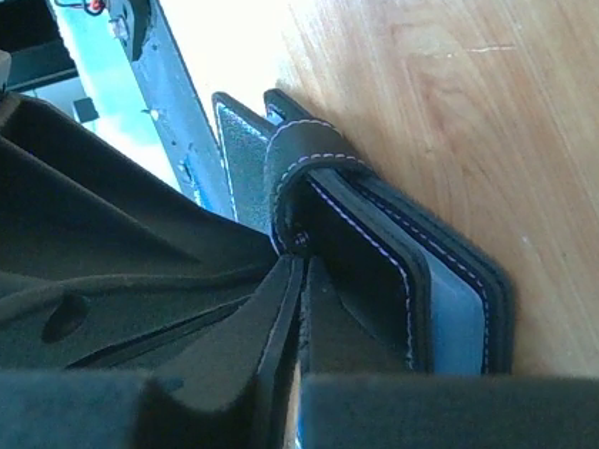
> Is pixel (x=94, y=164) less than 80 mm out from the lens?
nope
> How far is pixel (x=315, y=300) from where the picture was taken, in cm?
11.1
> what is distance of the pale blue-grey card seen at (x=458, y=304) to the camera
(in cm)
11.2
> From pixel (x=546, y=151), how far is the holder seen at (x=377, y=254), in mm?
40
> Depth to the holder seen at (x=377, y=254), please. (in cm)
11.9
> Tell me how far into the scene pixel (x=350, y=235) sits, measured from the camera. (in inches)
5.0
